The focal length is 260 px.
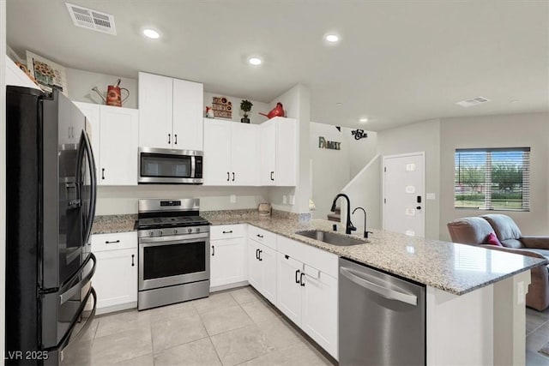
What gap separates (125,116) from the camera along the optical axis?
2.98 meters

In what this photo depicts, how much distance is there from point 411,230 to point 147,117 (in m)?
5.37

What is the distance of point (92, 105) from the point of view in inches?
110

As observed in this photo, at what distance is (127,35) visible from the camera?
7.55ft

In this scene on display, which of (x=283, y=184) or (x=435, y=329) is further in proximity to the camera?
(x=283, y=184)

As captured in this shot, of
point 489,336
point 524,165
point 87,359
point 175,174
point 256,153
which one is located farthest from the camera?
point 524,165

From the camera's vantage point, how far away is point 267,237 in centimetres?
296

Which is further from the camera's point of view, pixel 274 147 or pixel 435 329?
pixel 274 147

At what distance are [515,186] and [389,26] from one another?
4.52 m

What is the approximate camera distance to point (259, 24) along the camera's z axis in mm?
2137

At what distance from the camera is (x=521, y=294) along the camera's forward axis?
160cm

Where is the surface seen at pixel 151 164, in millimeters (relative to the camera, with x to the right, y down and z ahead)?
(-1435, -220, 3070)

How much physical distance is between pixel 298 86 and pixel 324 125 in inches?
188

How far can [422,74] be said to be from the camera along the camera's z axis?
122 inches

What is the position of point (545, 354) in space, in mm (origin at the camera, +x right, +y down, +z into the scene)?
(2242, 1421, 2182)

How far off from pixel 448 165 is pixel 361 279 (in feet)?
14.9

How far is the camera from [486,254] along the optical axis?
6.08 ft

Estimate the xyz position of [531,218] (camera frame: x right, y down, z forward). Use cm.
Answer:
(451, 62, 462)

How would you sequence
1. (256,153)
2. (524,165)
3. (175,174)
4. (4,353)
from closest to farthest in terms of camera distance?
(4,353) < (175,174) < (256,153) < (524,165)

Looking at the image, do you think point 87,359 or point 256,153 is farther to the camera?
point 256,153

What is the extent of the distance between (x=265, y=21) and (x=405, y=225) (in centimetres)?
515

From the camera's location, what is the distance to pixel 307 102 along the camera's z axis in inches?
136

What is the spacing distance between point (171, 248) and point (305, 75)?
2.51m
